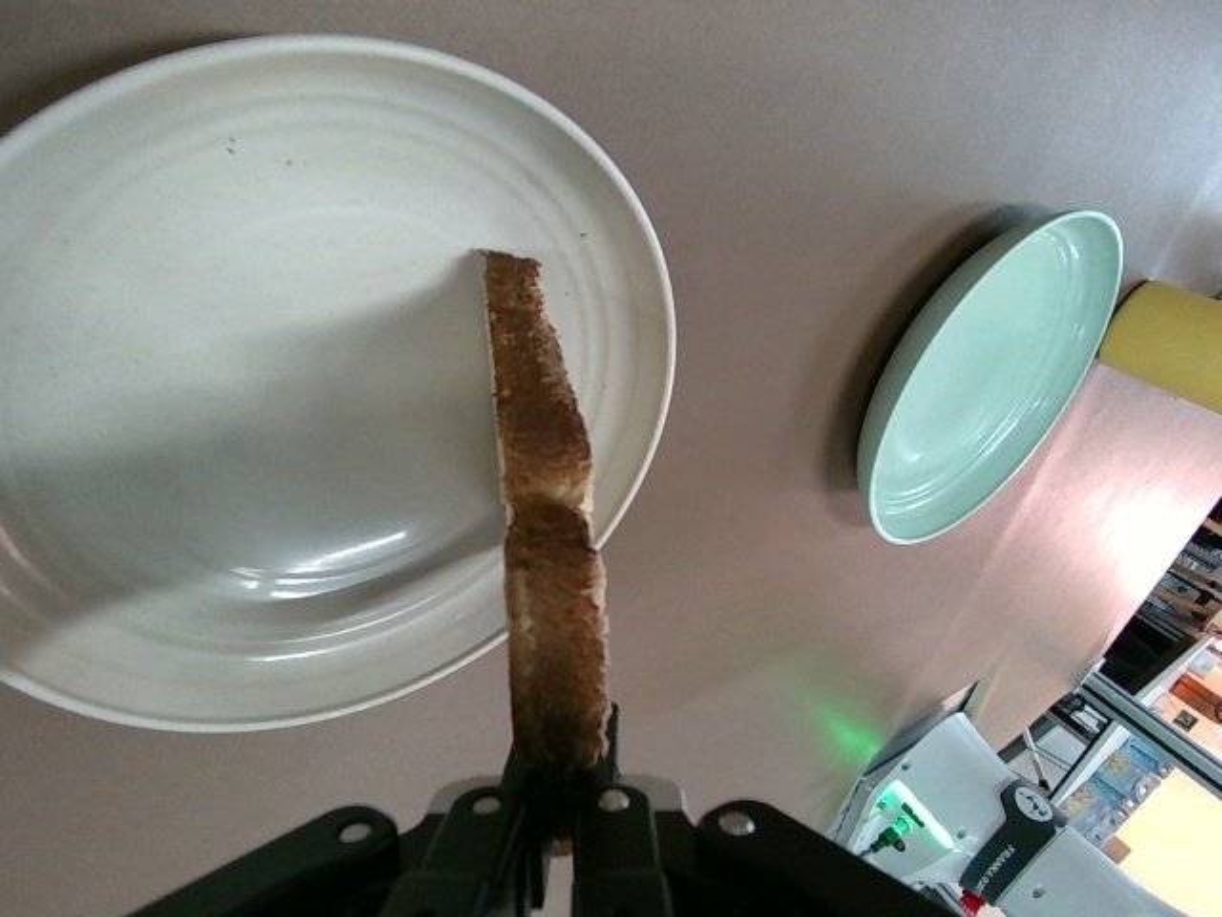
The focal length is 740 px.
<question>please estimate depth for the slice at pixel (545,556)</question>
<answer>roughly 12.0 cm</answer>
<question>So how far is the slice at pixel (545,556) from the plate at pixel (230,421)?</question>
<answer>roughly 11.4 cm</answer>
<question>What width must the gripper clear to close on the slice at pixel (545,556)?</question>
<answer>roughly 1.5 cm</answer>
